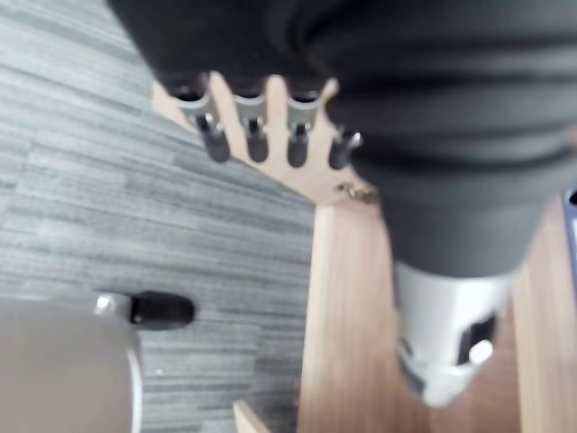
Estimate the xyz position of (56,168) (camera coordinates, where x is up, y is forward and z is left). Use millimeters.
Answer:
(97, 490, 428)

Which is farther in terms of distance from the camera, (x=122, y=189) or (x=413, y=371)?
(x=122, y=189)

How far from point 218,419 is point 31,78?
73.1cm

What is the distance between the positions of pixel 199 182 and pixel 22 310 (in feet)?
1.42

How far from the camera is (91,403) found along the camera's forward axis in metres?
0.18

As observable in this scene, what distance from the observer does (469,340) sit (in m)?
0.06

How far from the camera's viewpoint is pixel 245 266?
0.61 metres

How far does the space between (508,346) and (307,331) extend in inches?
16.40

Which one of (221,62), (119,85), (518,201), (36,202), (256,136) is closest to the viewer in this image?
(518,201)

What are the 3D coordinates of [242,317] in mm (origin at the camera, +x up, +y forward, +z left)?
(-203, 587, 114)

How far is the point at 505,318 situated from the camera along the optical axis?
30.4 centimetres

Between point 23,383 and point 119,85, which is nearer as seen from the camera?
point 23,383

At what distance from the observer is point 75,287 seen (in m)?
0.47

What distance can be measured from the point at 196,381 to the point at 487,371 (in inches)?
18.92

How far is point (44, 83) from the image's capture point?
509mm

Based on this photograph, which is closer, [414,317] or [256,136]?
[414,317]

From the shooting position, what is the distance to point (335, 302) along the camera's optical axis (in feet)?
2.04

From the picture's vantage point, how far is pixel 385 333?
670mm

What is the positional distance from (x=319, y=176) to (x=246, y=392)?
18.55 inches

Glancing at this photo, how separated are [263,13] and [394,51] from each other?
21 mm

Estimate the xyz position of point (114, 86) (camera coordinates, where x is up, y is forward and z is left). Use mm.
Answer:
(281, 565, 373)

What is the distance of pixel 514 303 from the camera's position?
303 millimetres

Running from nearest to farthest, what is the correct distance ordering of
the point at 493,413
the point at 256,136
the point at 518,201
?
the point at 518,201
the point at 256,136
the point at 493,413
